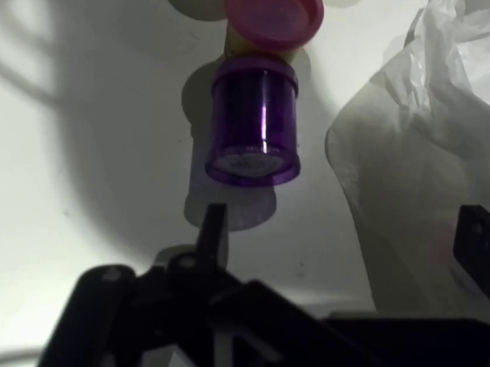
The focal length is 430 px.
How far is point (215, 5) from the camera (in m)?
0.272
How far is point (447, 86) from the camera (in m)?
0.208
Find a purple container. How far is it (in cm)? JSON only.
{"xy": [252, 159], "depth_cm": 19.4}
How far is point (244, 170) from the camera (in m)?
0.204
